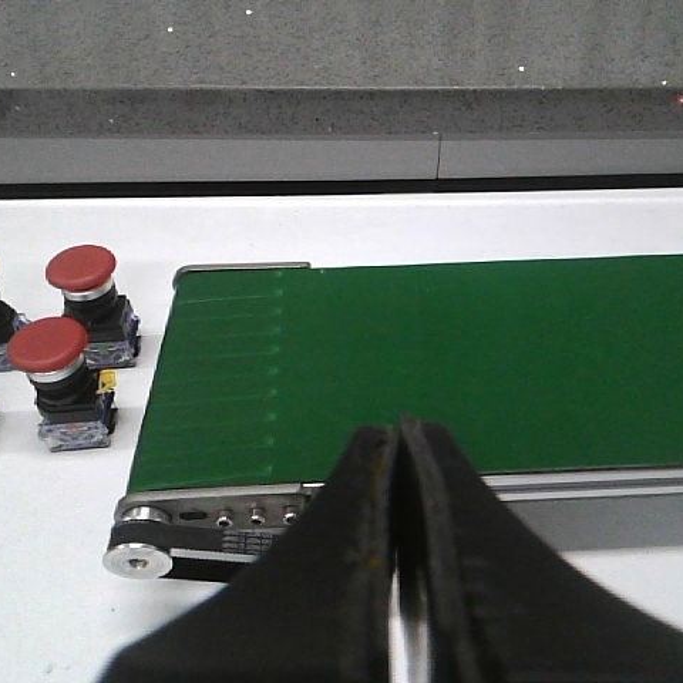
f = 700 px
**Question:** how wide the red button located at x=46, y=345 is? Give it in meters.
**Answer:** 0.037 m

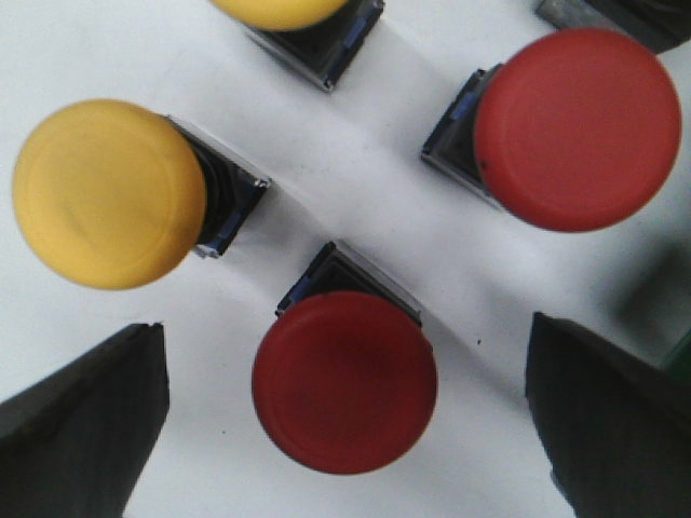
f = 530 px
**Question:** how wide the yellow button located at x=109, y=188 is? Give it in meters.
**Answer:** 0.037 m

